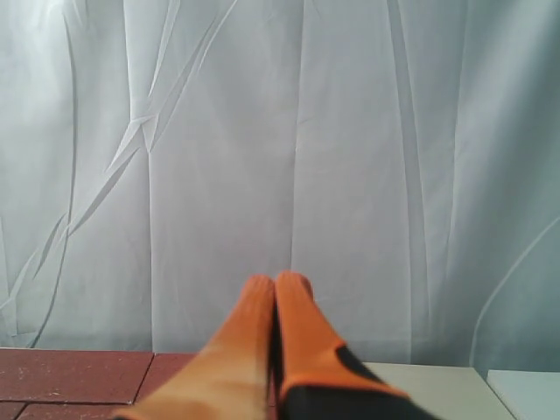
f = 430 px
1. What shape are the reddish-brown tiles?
Flat and rectangular
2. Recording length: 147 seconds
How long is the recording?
147 seconds
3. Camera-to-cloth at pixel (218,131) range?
72.0cm.
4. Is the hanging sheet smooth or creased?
The hanging sheet is creased.
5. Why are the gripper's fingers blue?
They're orange, not blue
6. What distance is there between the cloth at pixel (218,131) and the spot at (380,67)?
28.4cm.
